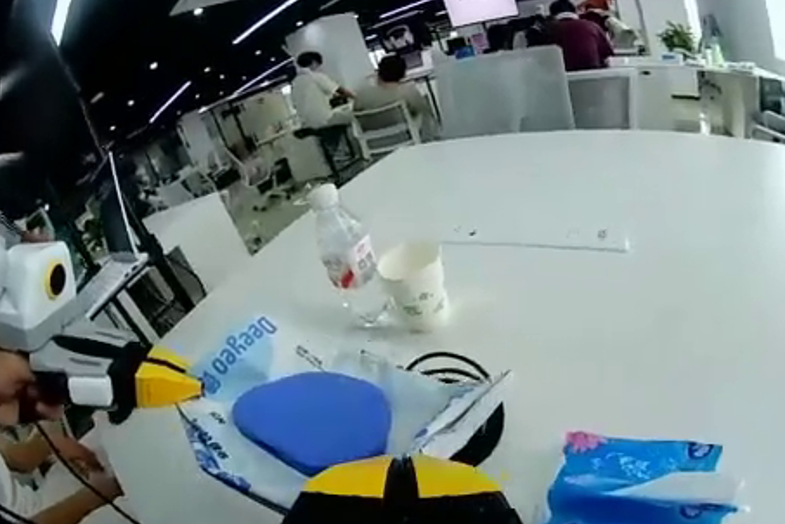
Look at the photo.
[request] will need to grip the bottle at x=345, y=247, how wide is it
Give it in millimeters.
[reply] 60 millimeters
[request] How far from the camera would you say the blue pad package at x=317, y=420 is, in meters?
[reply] 0.19 meters
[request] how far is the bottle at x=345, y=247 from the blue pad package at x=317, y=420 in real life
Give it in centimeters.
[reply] 24 centimeters
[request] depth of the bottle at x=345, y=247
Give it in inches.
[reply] 16 inches
